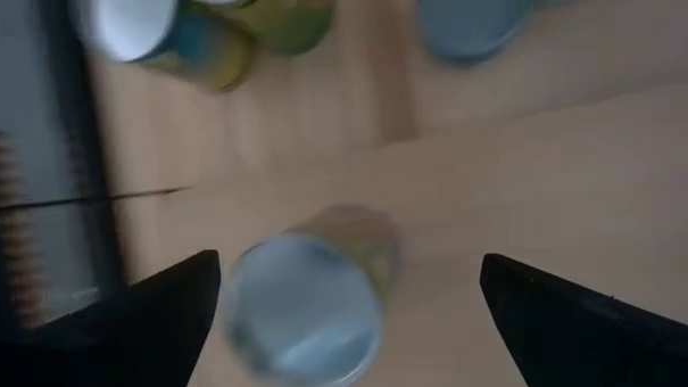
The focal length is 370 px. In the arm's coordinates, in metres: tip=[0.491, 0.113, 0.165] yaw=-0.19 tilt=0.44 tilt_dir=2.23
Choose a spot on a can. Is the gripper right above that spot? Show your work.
Can: at (287, 23)
Where the gripper would land: (411, 228)
Gap right in the picture ≈ -0.077 m
Gap up in the picture ≈ 0.130 m
Picture right, in the arm's axes = (cos(yaw), sin(yaw)) = (cos(-0.19), sin(-0.19)) = (0.982, -0.189)
Picture up, in the arm's axes = (-sin(yaw), cos(yaw)) = (0.189, 0.982)
Move = gap right · picture right + gap up · picture up = -0.077 · (0.982, -0.189) + 0.130 · (0.189, 0.982) = (-0.051, 0.142) m
New position = tip + move = (0.491, 0.113) + (-0.051, 0.142) = (0.440, 0.255) m
Distance to move = √((-0.051)² + 0.142²) = 0.151 m
Lined up (within 0.02 m)? 0.151 ≥ 0.02, so no
